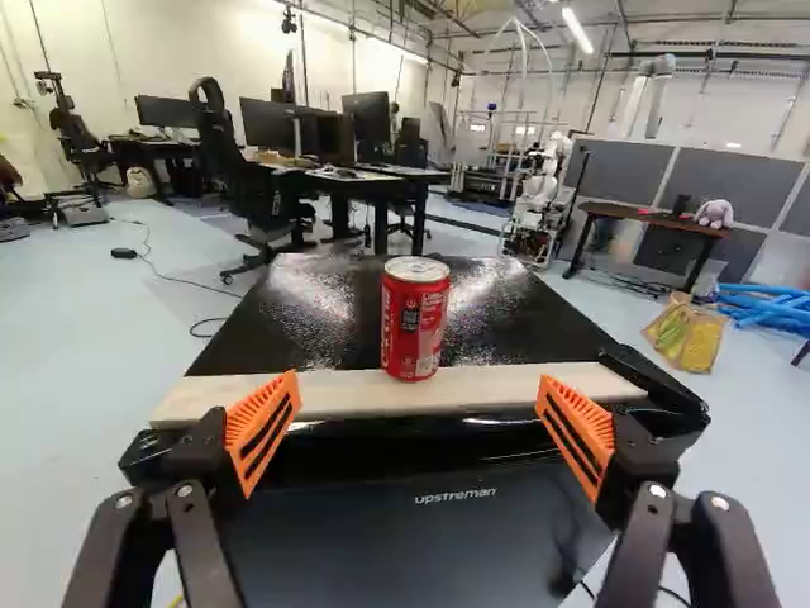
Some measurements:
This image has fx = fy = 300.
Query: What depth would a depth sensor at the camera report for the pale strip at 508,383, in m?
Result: 0.296 m
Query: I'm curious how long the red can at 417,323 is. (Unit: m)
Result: 0.113 m
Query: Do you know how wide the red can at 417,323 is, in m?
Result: 0.056 m
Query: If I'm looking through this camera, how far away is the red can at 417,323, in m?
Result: 0.251 m
